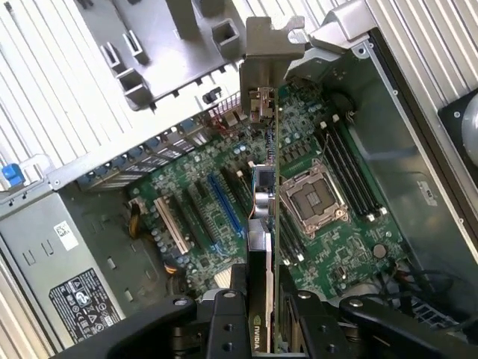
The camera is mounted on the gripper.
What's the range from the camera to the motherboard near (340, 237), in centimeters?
42.7 cm
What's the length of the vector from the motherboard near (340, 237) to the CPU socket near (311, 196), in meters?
0.075 m
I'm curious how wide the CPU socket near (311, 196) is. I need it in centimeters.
7.5 cm
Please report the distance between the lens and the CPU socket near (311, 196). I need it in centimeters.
42.4 cm
